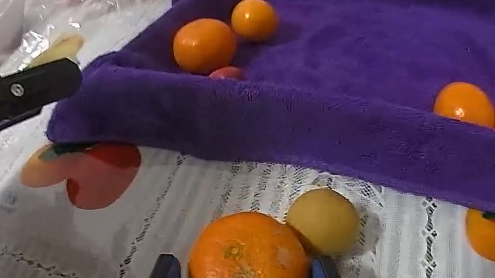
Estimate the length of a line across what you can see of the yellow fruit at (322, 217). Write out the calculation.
True size ≈ 2.9 cm
Endpoints: (300, 195), (353, 248)
Size in the image = sqrt((353 - 300)^2 + (248 - 195)^2) = 75 px
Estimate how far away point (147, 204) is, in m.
0.17
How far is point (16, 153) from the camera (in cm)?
21.2
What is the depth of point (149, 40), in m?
0.22
